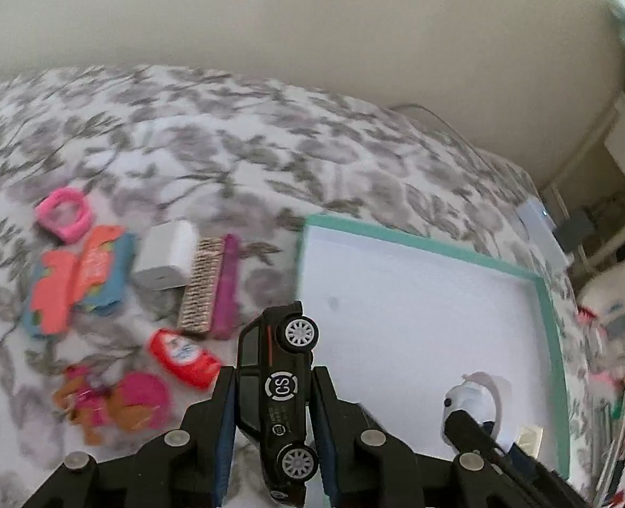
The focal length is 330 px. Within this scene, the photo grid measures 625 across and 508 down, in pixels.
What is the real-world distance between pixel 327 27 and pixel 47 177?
417mm

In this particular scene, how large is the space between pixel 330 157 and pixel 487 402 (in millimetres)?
292

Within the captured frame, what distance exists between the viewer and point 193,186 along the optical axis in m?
0.28

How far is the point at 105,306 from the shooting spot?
8.31 inches

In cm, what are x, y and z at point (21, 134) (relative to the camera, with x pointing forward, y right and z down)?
(28.7, -36.9, -17.5)

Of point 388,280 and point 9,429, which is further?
point 388,280

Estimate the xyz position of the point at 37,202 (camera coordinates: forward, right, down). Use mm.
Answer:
(242, -269, -62)

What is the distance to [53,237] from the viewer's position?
0.750ft

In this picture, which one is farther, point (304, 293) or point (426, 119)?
point (426, 119)

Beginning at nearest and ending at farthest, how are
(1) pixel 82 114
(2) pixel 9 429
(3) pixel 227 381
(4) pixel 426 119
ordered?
(3) pixel 227 381, (2) pixel 9 429, (1) pixel 82 114, (4) pixel 426 119

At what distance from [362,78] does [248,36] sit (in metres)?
0.19

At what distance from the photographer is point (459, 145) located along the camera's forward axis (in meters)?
0.48

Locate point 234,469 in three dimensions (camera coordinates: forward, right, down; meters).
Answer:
(0.178, -0.048, 0.140)

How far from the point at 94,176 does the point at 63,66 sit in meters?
0.37

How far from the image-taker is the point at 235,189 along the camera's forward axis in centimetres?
29.2

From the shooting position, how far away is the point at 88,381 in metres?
0.16

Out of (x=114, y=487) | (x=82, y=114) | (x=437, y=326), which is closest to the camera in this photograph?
(x=114, y=487)

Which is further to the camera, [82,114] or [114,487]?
[82,114]

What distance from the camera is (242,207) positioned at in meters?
0.29

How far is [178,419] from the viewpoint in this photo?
7.30 inches

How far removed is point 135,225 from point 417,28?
46.9cm

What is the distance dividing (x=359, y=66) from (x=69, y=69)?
19.09 inches

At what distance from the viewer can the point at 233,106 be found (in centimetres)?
38.4
